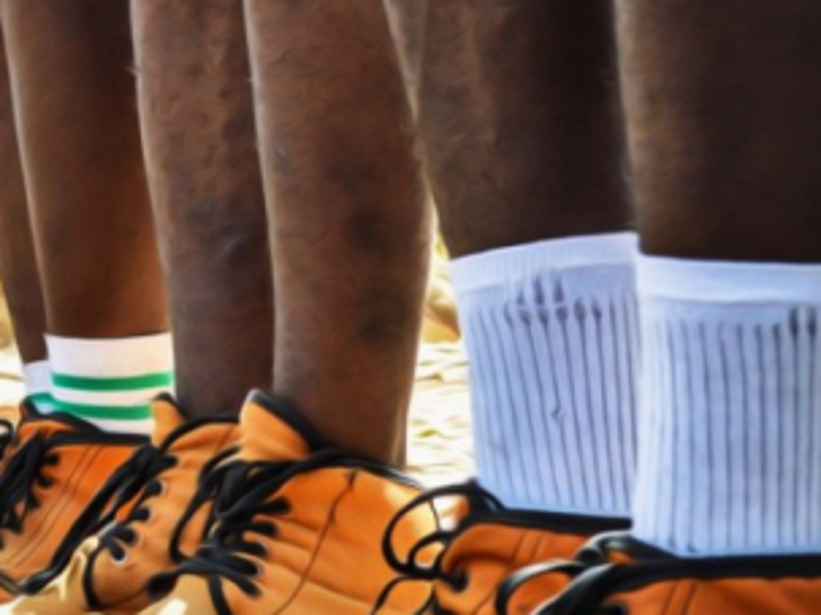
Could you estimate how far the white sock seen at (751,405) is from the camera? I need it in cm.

119.6

